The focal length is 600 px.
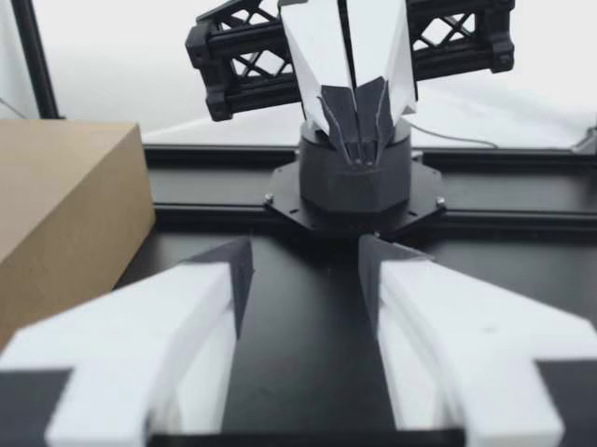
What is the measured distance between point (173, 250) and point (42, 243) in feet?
0.622

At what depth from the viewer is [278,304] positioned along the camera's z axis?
54.1 centimetres

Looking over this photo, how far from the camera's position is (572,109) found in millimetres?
795

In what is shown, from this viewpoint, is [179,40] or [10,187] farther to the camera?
[179,40]

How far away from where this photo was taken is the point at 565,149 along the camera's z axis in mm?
762

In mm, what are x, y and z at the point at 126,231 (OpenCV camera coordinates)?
(-190, 11, 593)

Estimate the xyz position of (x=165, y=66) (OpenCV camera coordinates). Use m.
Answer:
(-0.222, -0.226, 0.872)

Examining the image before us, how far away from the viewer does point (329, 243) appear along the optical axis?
2.047 ft

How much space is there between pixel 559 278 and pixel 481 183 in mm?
194

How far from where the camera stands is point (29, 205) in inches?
18.07

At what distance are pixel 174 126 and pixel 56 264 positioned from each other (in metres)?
0.505

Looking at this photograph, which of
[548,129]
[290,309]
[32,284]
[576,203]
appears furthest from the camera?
[548,129]

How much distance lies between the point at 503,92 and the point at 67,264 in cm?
64.5

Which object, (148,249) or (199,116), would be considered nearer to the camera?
(148,249)

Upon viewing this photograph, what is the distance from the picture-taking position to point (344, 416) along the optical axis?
0.429 m

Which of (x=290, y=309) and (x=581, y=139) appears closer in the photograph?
(x=290, y=309)

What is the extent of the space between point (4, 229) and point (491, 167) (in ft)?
1.843

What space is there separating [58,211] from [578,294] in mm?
449

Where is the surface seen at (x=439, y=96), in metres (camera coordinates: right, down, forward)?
(0.191, -0.194, 0.928)

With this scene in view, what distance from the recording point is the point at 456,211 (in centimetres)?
64.0

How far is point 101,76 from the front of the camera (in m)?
0.839

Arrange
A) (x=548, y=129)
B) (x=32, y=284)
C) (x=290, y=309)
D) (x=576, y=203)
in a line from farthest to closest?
(x=548, y=129) > (x=576, y=203) > (x=290, y=309) > (x=32, y=284)

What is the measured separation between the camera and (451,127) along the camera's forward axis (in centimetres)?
85.6
